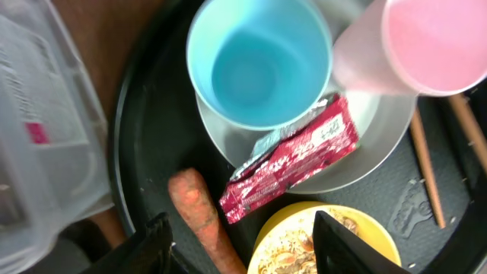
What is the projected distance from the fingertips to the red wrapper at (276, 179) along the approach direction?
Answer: About 0.086 m.
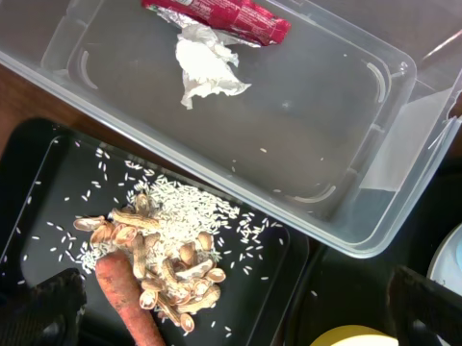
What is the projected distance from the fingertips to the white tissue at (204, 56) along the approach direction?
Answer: About 0.205 m.
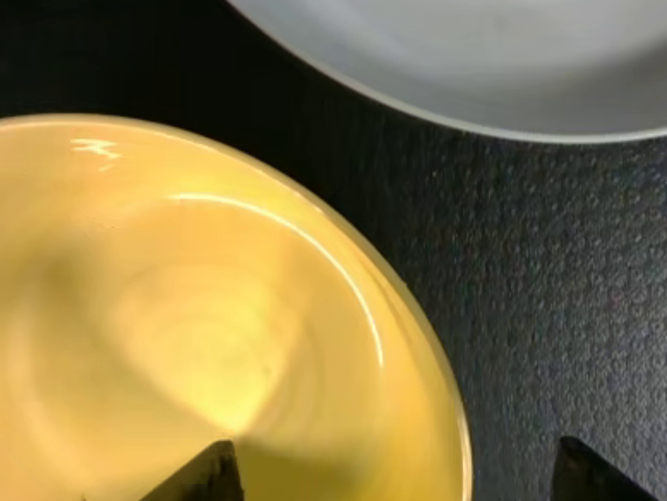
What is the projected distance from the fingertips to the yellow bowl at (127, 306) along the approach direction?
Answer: About 0.046 m.
